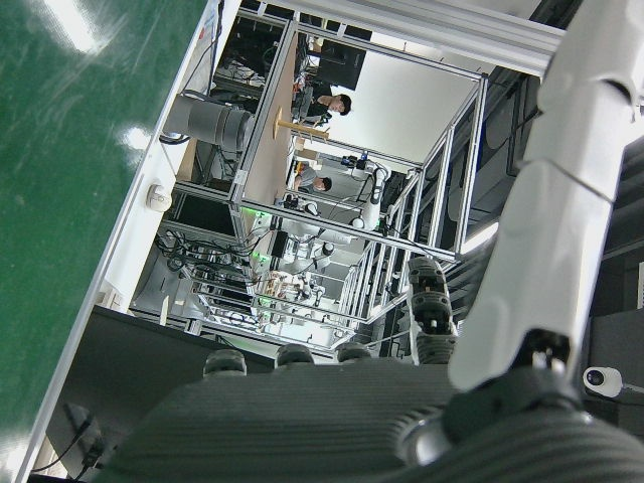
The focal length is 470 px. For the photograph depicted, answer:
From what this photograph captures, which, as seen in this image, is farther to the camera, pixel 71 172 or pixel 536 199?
pixel 71 172

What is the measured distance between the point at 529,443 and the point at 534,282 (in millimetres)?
31

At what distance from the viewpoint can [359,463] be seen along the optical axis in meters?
0.089

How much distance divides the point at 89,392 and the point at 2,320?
410mm

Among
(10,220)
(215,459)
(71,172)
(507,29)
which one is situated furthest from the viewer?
(507,29)

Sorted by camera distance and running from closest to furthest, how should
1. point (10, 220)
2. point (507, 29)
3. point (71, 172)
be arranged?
1. point (10, 220)
2. point (71, 172)
3. point (507, 29)

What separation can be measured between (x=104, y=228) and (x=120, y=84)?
77 mm

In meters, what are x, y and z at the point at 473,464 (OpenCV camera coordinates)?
(0.027, 0.040, 0.085)

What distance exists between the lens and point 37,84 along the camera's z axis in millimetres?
171

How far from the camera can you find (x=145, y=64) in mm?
255

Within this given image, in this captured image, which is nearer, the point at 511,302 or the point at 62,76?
the point at 511,302

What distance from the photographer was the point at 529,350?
0.308ft

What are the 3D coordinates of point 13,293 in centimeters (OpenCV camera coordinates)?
(-12.5, 2.0, 18.7)

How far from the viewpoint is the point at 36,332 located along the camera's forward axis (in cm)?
21.1

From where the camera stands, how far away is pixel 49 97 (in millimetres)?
180

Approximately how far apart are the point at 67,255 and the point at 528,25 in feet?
1.974

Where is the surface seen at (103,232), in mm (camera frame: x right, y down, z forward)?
(-120, -6, 253)

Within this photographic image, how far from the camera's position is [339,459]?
90mm

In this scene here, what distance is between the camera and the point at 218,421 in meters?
0.098

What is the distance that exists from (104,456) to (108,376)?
22.1cm

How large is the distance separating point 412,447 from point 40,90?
0.583 feet

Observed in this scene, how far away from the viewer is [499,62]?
1.967 ft
